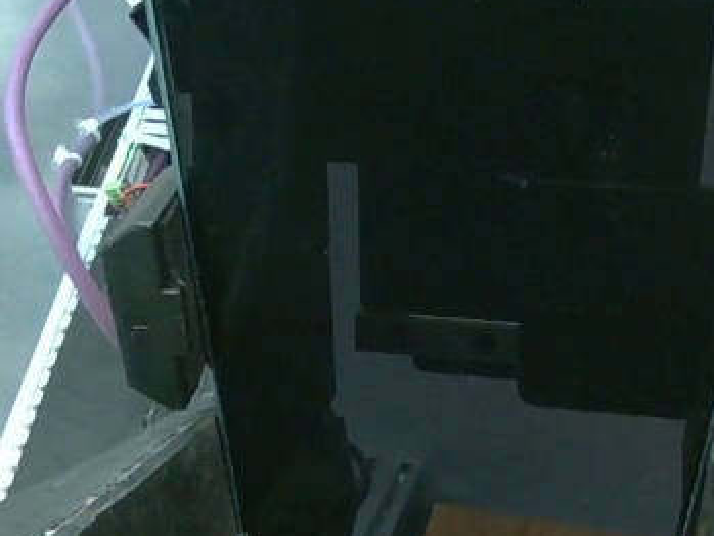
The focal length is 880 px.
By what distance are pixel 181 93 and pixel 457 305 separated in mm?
41

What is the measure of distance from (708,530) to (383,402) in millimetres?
47

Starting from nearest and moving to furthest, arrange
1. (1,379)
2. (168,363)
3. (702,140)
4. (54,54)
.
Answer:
(702,140)
(168,363)
(1,379)
(54,54)

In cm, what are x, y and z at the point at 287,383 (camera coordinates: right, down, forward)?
(-0.9, 1.6, 12.3)

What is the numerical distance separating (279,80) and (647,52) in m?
0.041

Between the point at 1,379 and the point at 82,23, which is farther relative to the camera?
the point at 82,23

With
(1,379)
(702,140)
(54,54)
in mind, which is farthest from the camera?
(54,54)

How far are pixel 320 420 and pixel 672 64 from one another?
67 mm

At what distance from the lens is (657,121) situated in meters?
0.095

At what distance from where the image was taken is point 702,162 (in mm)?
96

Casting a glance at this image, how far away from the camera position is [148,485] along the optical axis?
10.9 centimetres

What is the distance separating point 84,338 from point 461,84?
0.406 m

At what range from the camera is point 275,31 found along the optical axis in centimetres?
10.0

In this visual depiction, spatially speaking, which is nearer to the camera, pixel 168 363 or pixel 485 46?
pixel 485 46

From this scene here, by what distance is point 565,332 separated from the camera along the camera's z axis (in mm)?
111

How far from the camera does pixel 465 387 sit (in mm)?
118

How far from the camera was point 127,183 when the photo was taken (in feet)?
1.757

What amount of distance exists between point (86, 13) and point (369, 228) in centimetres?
57.6

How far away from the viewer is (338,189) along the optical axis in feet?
0.354

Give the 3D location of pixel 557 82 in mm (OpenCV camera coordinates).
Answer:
(22, -20, 96)

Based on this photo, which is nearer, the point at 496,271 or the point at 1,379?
the point at 496,271

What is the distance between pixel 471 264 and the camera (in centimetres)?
10.9

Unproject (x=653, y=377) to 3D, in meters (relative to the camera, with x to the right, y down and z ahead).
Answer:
(0.039, 0.014, 0.112)
